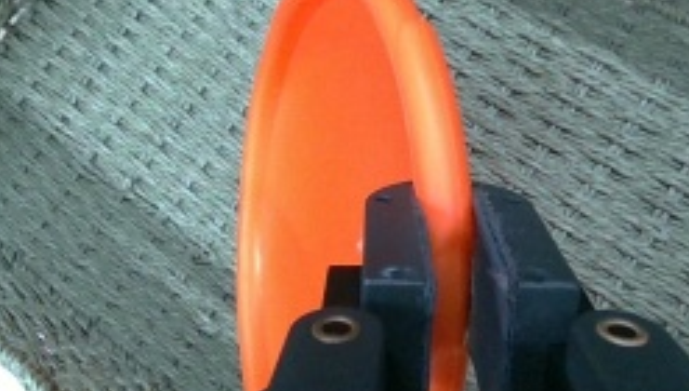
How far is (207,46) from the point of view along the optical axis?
29.8cm

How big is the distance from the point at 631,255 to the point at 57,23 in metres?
0.300

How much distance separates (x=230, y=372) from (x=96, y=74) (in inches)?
6.45

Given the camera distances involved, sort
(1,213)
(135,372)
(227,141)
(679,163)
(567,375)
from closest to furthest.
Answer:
(567,375)
(679,163)
(135,372)
(227,141)
(1,213)

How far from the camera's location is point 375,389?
6.0cm

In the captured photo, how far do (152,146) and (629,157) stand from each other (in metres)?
0.212

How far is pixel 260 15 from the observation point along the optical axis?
0.295m

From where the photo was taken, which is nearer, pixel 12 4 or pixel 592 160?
pixel 592 160

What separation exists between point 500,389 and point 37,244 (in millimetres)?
276

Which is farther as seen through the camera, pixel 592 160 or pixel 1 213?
pixel 1 213

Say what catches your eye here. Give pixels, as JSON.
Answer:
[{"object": "orange plate", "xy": [341, 157]}]

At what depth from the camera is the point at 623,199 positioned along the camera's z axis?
0.232m

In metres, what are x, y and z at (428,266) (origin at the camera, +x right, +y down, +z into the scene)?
(0.011, 0.009, 0.078)

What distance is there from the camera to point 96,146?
300mm

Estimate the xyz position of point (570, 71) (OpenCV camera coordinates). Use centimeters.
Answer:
(9.5, -5.2, 24.9)

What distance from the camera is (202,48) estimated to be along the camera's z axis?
299mm

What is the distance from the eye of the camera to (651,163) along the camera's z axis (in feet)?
0.763

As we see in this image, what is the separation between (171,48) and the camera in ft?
0.994
